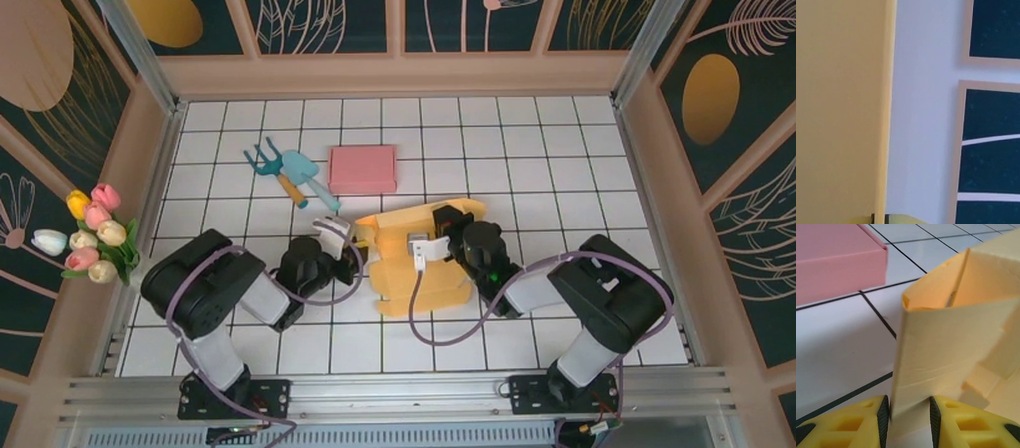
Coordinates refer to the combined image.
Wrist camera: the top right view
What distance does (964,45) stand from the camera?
20.48 inches

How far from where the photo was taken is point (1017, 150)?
1.689 ft

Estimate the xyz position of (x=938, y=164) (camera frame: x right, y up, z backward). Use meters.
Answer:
(0.040, -0.071, -0.530)

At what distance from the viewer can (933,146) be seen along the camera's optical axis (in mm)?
530

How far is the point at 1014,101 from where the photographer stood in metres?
0.51

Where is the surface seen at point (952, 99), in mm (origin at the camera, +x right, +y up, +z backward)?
(58, 17, -525)

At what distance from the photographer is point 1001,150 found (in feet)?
1.70

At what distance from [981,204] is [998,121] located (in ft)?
0.37

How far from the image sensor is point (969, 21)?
0.52 m

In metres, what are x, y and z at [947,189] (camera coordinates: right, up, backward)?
(0.053, -0.103, -0.529)

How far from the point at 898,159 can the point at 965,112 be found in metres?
0.11

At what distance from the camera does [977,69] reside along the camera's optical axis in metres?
0.52

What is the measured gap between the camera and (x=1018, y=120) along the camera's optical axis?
51.4 centimetres

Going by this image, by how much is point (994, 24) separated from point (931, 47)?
8.6 centimetres

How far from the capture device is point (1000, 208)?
1.707ft

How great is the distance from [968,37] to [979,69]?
45 millimetres

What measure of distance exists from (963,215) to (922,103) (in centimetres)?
15.9
